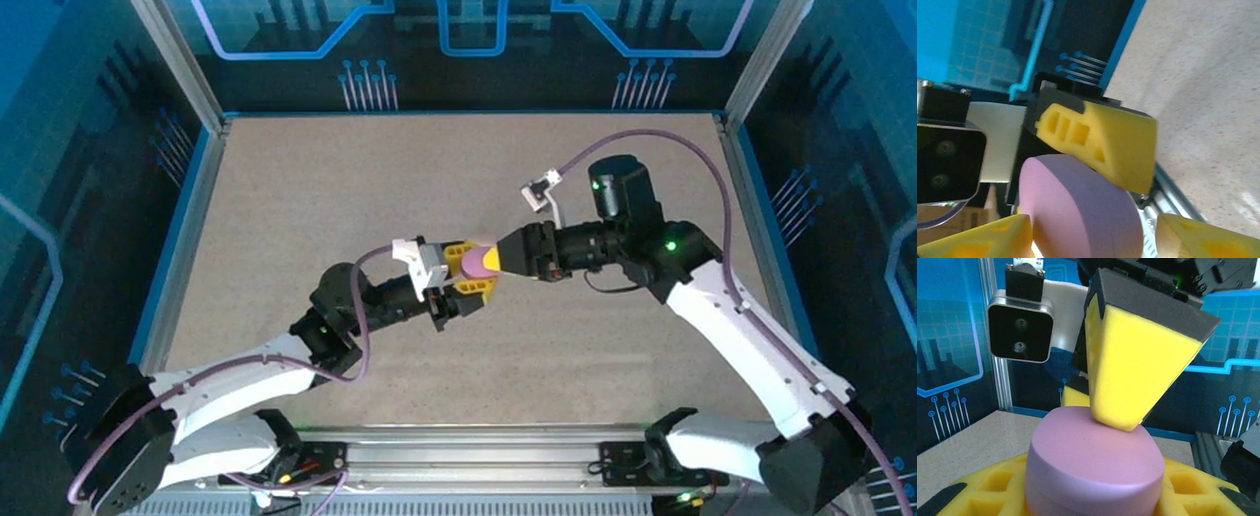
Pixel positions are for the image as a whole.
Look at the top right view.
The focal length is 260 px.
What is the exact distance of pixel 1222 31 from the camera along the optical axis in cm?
41.8

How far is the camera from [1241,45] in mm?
382

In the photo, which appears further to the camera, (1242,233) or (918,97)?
(1242,233)

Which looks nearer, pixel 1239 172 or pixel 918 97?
pixel 918 97

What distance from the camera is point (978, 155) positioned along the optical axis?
13.9 centimetres

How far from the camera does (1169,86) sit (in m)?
0.505

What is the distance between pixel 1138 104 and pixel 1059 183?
0.521 metres

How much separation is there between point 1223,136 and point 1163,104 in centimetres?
15.4

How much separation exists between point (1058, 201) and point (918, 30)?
683 millimetres

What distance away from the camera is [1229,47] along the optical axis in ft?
1.313

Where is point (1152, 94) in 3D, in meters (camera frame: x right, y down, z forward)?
(0.138, -0.073, 0.545)

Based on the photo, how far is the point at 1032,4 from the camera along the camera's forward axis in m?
0.634

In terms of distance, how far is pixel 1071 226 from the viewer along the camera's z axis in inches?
3.10

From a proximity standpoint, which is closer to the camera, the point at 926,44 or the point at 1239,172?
the point at 1239,172

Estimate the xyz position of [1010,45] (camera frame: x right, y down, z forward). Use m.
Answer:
(-0.203, -0.218, 0.669)

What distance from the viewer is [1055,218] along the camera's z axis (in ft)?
0.280

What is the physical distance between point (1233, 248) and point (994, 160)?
0.445 ft
